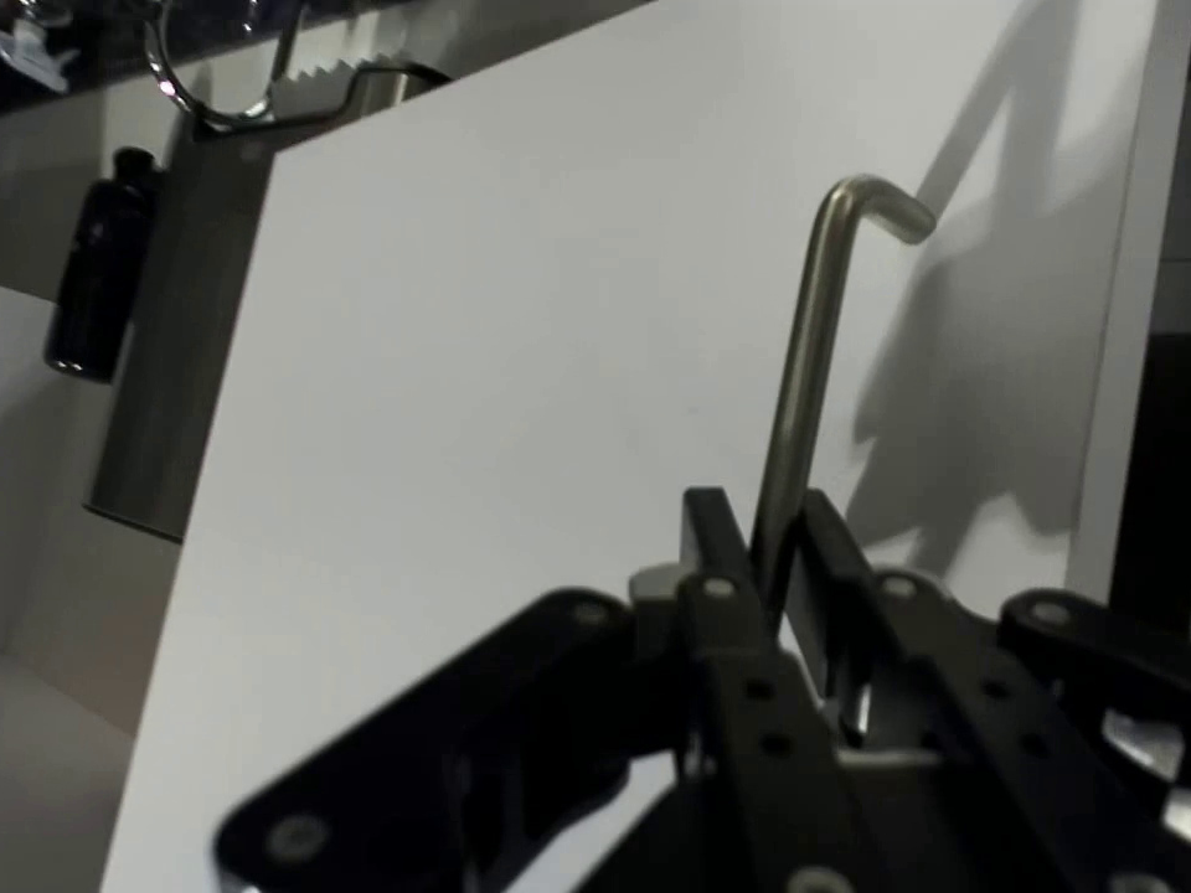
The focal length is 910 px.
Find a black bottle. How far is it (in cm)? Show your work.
Pixel: (97, 293)
Edges: (75, 374), (135, 147)
Span in the image = sqrt((135 - 75)^2 + (374 - 147)^2) = 235 px
Physical span: about 31.0 cm
Depth = focal length * physical span / span in the image = 910 * 31.0 / 235 = 120.0 cm
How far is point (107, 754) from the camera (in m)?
0.952
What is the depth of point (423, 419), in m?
0.344
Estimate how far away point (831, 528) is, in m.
0.149
